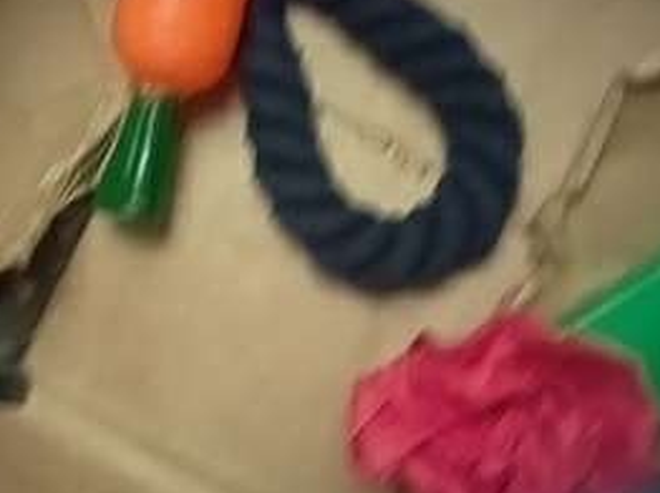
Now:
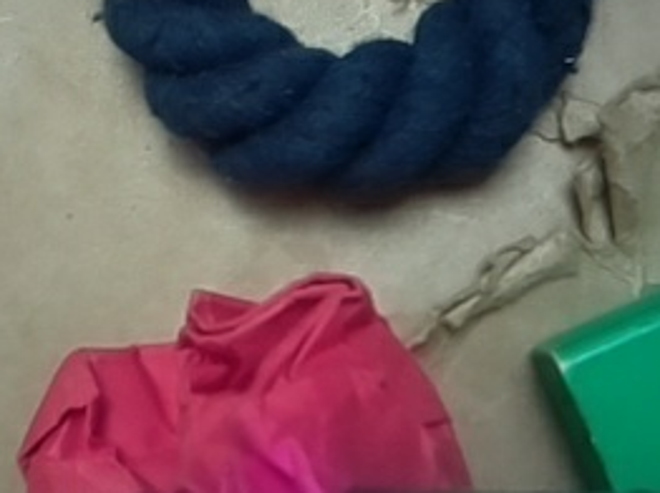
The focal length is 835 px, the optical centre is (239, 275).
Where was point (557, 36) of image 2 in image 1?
[507, 185]
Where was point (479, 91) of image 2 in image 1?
[475, 221]
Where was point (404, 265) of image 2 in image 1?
[454, 308]
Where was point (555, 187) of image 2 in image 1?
[522, 253]
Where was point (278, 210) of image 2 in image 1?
[381, 294]
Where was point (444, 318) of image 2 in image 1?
[481, 331]
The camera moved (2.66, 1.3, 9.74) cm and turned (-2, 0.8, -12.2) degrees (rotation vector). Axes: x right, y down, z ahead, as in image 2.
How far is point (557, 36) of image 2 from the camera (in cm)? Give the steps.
Same point in image 1: (507, 185)
Lens distortion: small
With the camera's turn undone = (507, 185) rotated by (2, -0.8, 12.2) degrees = (511, 214)
Disparity in y = 214 − 36 = 178 px
Pixels from centre = 214 − 275 = -61 px
Depth = (focal length × move down − pixels from centre × move ahead) ÷ disparity = (835 × 1.3 − (-61) × 9.74) ÷ 178 = (1085.5 − (-594.14)) ÷ 178 = 1679.64 ÷ 178 = 9.4 cm
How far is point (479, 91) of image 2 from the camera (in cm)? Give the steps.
Same point in image 1: (475, 221)
Lens distortion: small
With the camera's turn undone = (475, 221) rotated by (2, -0.8, 12.2) degrees = (472, 242)
Disparity in y = 242 − 91 = 151 px
Pixels from centre = 242 − 275 = -33 px
Depth = (focal length × move down − pixels from centre × move ahead) ÷ disparity = (835 × 1.3 − (-33) × 9.74) ÷ 151 = (1085.5 − (-321.42)) ÷ 151 = 1406.92 ÷ 151 = 9.3 cm
